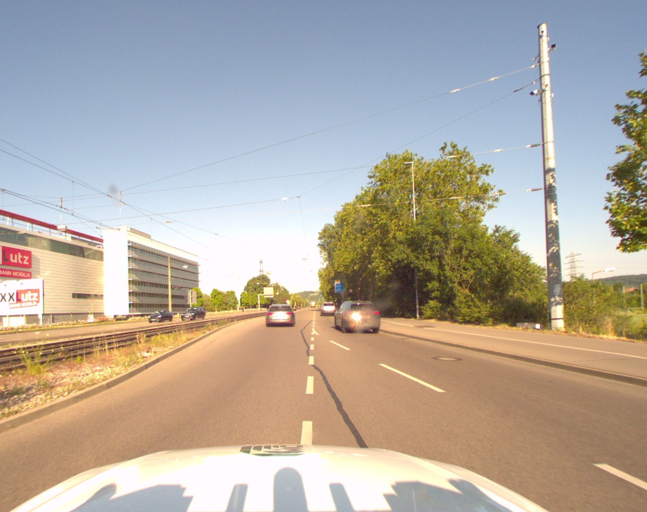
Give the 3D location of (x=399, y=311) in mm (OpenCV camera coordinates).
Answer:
(6261, 4724, 33972)

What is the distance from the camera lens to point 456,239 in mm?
29632

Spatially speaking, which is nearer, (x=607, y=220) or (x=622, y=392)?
(x=622, y=392)

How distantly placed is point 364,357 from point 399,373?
2.49 meters

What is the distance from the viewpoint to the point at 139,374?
7479mm

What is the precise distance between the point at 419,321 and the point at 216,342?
632 inches

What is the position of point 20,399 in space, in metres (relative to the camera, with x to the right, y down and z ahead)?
(-4.63, 2.15, 5.10)

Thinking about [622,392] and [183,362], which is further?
[183,362]

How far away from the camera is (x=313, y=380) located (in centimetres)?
735

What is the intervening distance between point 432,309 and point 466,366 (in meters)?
18.3

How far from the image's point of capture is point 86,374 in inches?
293

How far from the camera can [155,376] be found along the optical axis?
7411mm

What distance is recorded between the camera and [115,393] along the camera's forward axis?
602cm

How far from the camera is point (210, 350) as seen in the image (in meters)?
11.7

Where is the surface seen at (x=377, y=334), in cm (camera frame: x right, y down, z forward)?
(253, 382, 1921)

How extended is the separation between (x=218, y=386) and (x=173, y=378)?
50.9 inches

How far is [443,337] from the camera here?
1539 centimetres

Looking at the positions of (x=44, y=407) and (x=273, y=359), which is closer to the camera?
(x=44, y=407)

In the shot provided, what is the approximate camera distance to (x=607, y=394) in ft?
22.2

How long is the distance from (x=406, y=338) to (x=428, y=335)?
879mm

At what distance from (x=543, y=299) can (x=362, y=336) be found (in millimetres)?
9234

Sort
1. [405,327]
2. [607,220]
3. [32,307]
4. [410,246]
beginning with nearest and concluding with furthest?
[607,220]
[405,327]
[410,246]
[32,307]

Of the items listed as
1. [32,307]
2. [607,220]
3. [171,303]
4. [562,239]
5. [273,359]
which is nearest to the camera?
[273,359]
